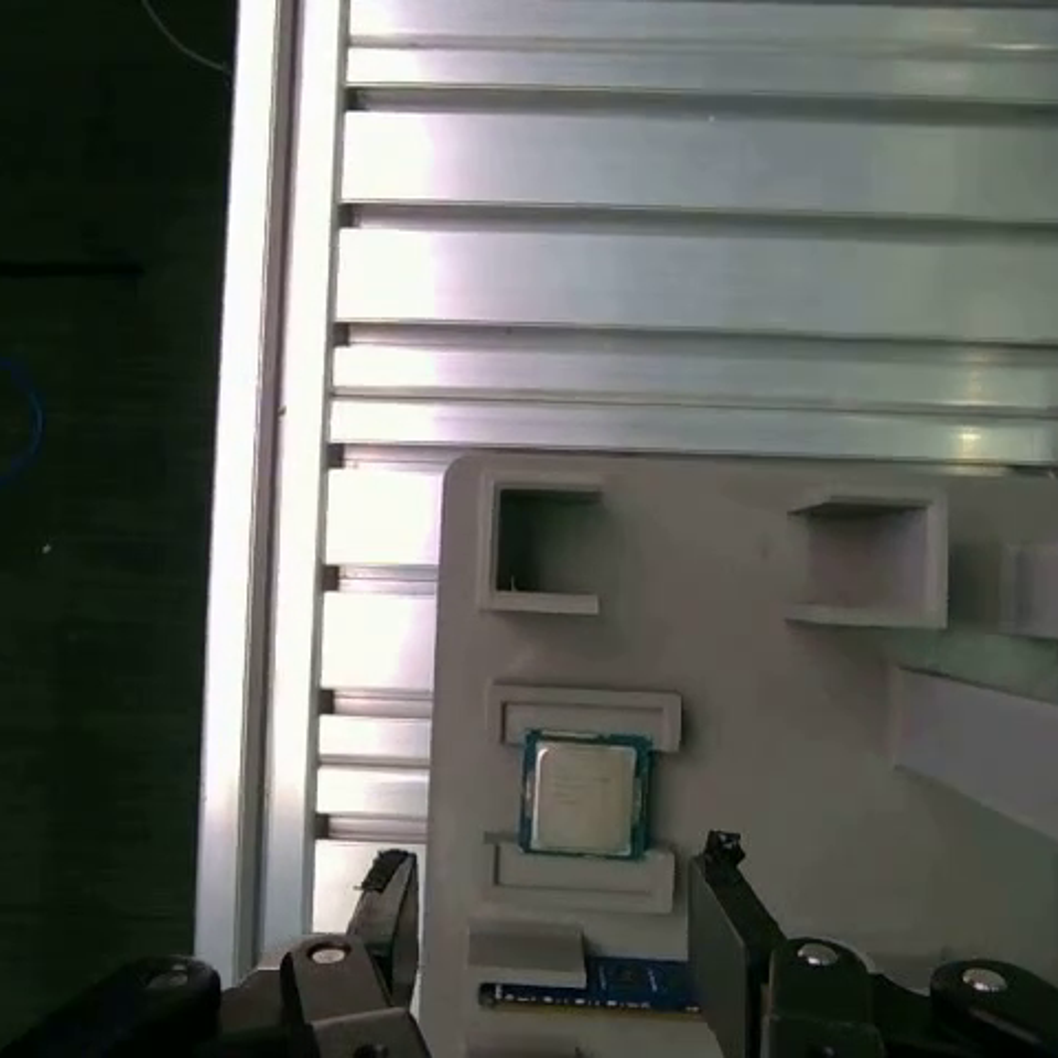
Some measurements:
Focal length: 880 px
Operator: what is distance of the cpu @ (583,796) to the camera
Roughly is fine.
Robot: 26cm
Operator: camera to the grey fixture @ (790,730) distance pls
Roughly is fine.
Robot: 27cm
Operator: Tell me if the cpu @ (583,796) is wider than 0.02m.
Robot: yes
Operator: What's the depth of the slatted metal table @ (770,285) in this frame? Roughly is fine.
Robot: 28cm
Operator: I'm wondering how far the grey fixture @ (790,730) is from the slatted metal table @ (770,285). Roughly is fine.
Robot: 14cm
